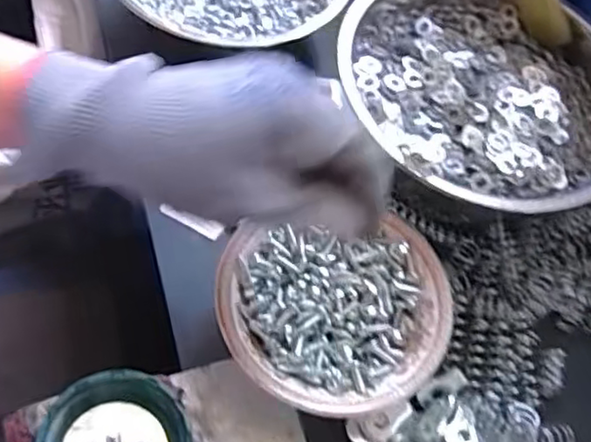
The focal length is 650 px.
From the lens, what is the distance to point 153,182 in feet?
0.807

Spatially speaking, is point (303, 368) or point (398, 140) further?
point (398, 140)

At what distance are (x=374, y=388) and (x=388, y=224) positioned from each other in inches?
3.59

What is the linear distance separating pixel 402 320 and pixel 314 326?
0.049 metres

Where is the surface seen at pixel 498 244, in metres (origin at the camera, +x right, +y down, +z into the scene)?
(0.123, 0.014, 0.397)

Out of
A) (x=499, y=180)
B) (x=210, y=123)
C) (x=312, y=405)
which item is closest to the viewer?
(x=210, y=123)

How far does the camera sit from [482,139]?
0.377 metres

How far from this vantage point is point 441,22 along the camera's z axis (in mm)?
437

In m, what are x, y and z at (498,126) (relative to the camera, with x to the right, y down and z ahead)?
(0.119, -0.056, 0.383)

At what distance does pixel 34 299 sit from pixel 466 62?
1.207ft

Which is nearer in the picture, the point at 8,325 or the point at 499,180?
the point at 499,180

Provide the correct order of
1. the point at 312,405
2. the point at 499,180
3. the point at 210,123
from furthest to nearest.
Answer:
1. the point at 499,180
2. the point at 312,405
3. the point at 210,123

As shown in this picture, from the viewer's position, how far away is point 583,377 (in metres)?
0.397

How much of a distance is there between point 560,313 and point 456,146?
0.386ft

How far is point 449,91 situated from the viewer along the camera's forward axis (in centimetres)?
40.2

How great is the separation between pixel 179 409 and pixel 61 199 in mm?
414

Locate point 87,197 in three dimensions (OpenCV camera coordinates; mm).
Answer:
(-211, -24, 665)

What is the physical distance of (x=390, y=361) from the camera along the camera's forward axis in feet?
1.125

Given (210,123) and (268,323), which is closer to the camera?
(210,123)

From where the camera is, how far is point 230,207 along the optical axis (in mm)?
252

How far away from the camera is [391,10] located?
0.427m

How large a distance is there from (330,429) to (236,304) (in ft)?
0.274

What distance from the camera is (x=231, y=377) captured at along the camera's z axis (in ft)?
1.157
